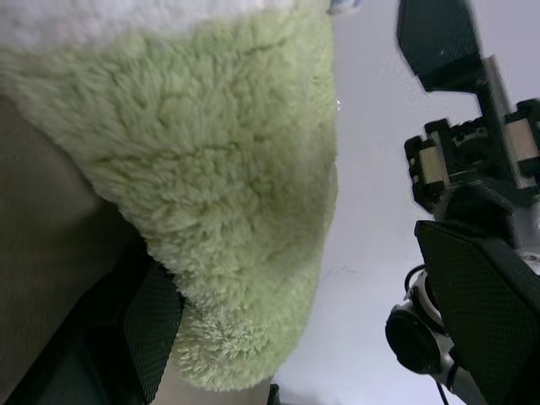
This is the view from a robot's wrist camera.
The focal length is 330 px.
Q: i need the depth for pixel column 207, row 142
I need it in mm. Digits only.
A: 59
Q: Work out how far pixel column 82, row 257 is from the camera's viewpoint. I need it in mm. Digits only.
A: 69
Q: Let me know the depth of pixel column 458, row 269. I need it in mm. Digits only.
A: 78
